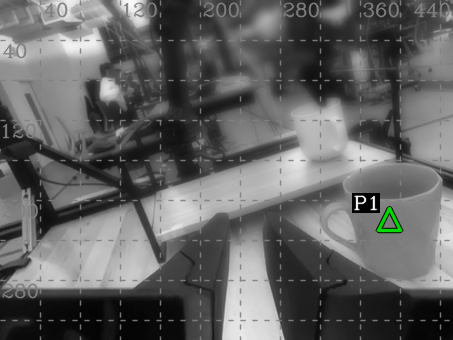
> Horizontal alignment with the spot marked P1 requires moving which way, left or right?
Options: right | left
right
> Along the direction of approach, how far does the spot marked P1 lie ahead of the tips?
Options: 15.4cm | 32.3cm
15.4cm
